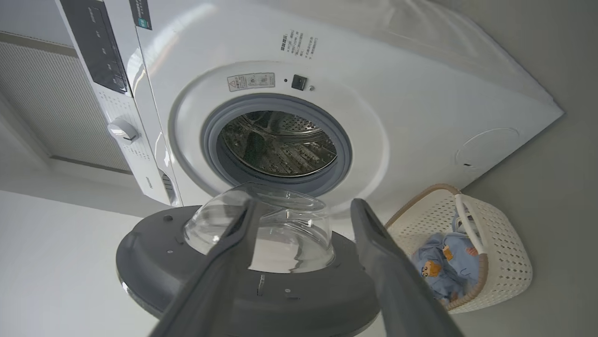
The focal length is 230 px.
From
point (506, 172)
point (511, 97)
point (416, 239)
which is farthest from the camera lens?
point (416, 239)

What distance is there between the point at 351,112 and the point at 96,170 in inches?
94.40

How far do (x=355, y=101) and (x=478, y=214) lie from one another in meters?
0.258

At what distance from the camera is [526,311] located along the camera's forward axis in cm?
36.3

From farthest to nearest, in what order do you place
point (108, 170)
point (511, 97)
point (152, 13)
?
point (108, 170), point (511, 97), point (152, 13)

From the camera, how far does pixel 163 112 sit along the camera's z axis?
1.379ft

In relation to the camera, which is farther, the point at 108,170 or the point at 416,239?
the point at 108,170

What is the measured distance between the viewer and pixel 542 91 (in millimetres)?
332

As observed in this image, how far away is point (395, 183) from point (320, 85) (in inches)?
11.59

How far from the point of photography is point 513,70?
352 mm

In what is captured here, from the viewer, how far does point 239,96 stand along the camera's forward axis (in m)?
0.388

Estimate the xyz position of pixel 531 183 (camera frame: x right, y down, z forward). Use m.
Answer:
(0.429, 0.025, 0.400)

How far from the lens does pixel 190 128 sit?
0.454 m

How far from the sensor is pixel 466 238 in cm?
42.7

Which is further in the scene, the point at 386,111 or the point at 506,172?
the point at 506,172

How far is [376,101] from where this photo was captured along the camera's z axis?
357 millimetres

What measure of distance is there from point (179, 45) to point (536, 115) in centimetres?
56.0

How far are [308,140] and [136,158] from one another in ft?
1.369

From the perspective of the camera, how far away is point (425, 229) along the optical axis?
57.8 centimetres

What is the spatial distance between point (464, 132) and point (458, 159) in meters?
0.075

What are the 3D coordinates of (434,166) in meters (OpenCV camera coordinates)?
(0.282, -0.005, 0.468)

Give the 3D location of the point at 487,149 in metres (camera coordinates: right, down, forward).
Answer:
(0.358, -0.038, 0.419)

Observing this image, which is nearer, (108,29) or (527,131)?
(108,29)
